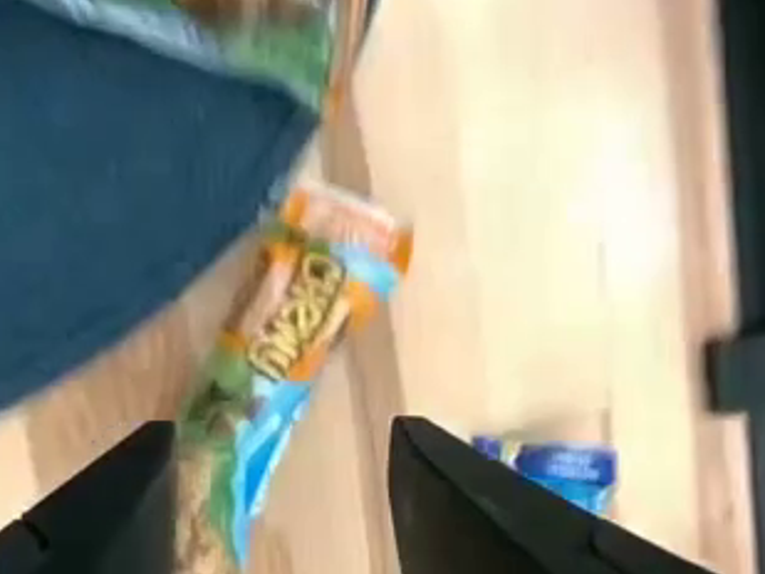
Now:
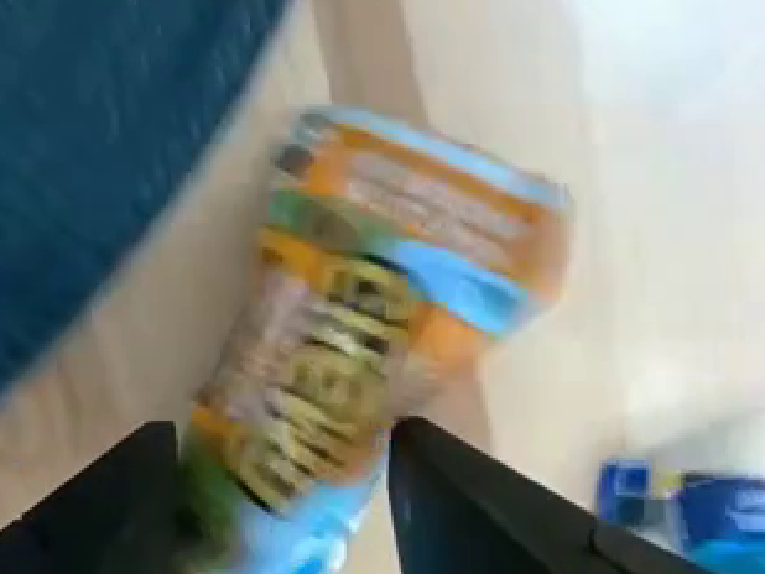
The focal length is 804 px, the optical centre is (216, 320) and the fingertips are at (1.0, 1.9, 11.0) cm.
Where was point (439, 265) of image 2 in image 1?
[355, 258]
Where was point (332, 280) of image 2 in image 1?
[305, 265]
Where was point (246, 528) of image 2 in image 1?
[257, 386]
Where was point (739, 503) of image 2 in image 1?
[552, 459]
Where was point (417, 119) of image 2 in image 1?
[361, 189]
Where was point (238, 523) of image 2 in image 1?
[253, 384]
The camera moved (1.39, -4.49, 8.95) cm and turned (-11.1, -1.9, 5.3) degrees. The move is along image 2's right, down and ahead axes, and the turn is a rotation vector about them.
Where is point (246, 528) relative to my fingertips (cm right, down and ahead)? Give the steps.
In image 1: (257, 386)
Lens distortion: small
With the camera's turn undone = (257, 386) rotated by (11.1, 1.9, -5.3) degrees = (283, 225)
Parallax in y = 225 - 528 = -303 px
Pixels from centre = 225 - 320 = -95 px
Depth = (focal length * move down - pixels from centre * move ahead) / parallax = (804 * (-4.49) - (-95) * 8.95) / (-303) = (-3609.96 - (-850.25)) / (-303) = -2759.71 / (-303) = 9.1 cm
Right of the camera = (x - centre x) * depth / focal length = (246 - 216) * 9.1 / 804 = 0.3 cm
Down from the camera = (y - centre y) * depth / focal length = (528 - 320) * 9.1 / 804 = 2.4 cm
From the fingertips = (right, down, depth) - fingertips = (0.3, 2.4, 9.1) - (1.0, 1.9, 11.0) = (-0.7, 0.5, -1.9) cm
Between the fingers? yes
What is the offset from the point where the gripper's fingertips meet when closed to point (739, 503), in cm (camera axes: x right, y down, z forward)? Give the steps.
In image 1: (552, 459)
Lens distortion: small
With the camera's turn undone = (552, 459) rotated by (11.1, 1.9, -5.3) degrees = (584, 270)
Parallax in y = 270 - 503 = -233 px
Pixels from centre = 270 - 320 = -50 px
Depth = (focal length * move down - pixels from centre * move ahead) / parallax = (804 * (-4.49) - (-50) * 8.95) / (-233) = (-3609.96 - (-447.5)) / (-233) = -3162.46 / (-233) = 13.6 cm
Right of the camera = (x - centre x) * depth / focal length = (739 - 216) * 13.6 / 804 = 8.8 cm
Down from the camera = (y - centre y) * depth / focal length = (503 - 320) * 13.6 / 804 = 3.1 cm
From the fingertips = (right, down, depth) - fingertips = (8.8, 3.1, 13.6) - (1.0, 1.9, 11.0) = (7.8, 1.2, 2.6) cm
Between the fingers? no
